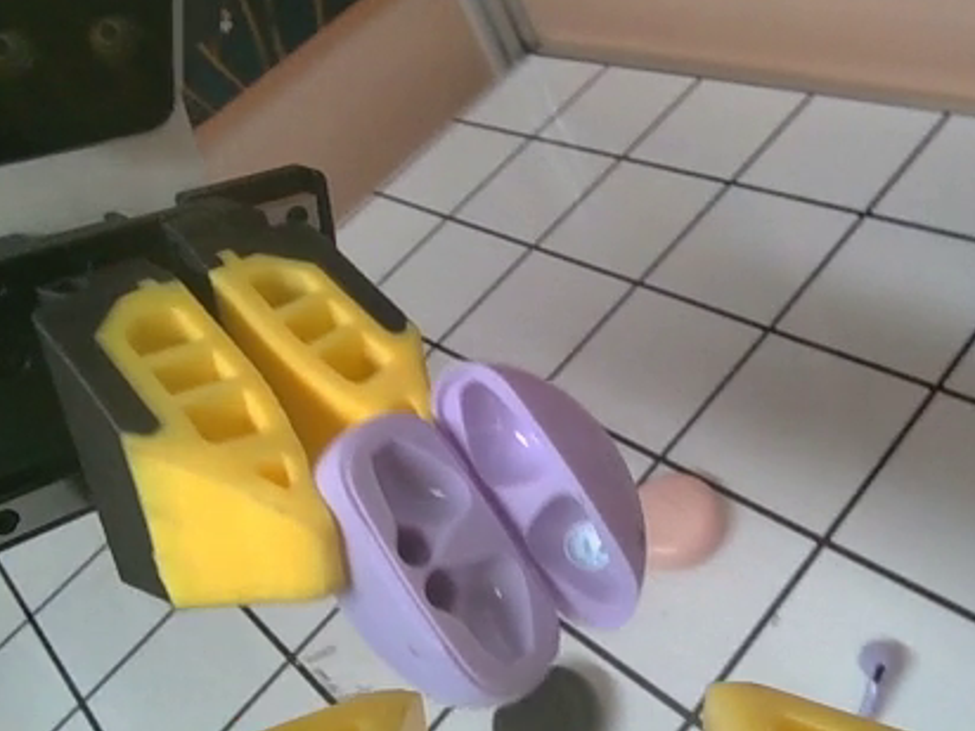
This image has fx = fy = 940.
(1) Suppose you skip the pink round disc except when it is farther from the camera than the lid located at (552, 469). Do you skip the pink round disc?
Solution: no
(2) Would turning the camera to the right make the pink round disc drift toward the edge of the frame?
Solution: no
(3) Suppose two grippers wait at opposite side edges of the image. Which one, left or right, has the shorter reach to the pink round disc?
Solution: right
